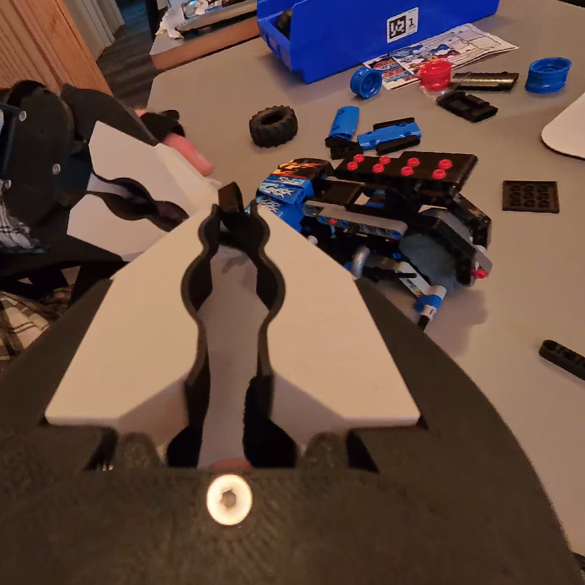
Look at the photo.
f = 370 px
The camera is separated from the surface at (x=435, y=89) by 41.1 centimeters.
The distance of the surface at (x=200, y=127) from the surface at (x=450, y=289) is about 40.4 centimeters.
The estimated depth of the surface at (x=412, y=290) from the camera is 25.6 centimeters.
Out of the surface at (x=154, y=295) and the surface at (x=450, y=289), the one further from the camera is the surface at (x=450, y=289).
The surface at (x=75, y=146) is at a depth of 16.9 centimeters.
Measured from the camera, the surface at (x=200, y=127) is 48.8 centimeters away.
